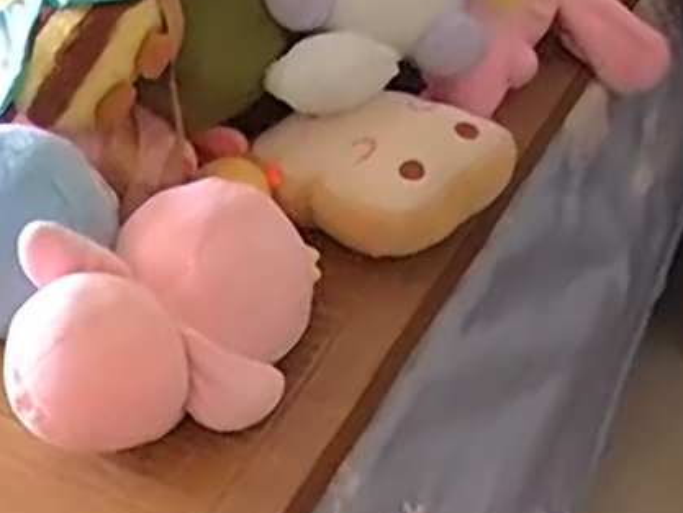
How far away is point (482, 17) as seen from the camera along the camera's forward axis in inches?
36.20

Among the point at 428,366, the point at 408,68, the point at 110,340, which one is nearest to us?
the point at 110,340

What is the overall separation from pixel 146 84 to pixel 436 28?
24.2 cm

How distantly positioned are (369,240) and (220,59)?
178 millimetres

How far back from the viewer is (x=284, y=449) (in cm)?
69.0

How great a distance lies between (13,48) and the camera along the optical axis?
747 millimetres

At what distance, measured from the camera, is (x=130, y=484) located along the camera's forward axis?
2.171 ft

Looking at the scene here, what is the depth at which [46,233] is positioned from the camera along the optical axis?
0.664m

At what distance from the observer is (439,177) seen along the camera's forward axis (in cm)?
76.9

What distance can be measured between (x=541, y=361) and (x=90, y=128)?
0.407m

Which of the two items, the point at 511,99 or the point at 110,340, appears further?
the point at 511,99

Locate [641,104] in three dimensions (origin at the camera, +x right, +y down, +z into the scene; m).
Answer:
(0.281, -0.143, 1.028)

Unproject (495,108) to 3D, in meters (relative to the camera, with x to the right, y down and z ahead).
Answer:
(0.132, -0.127, 0.933)

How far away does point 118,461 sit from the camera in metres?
0.670

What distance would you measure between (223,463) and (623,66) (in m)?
0.560

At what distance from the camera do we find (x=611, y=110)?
1.014 meters

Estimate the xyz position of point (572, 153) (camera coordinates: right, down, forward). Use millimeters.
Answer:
(211, -94, 995)

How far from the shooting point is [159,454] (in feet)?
2.223

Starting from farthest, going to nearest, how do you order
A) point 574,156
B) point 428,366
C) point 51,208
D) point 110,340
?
point 574,156 → point 428,366 → point 51,208 → point 110,340

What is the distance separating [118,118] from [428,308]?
26.5 centimetres

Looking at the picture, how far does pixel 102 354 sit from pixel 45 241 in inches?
3.51

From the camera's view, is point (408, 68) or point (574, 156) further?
point (574, 156)
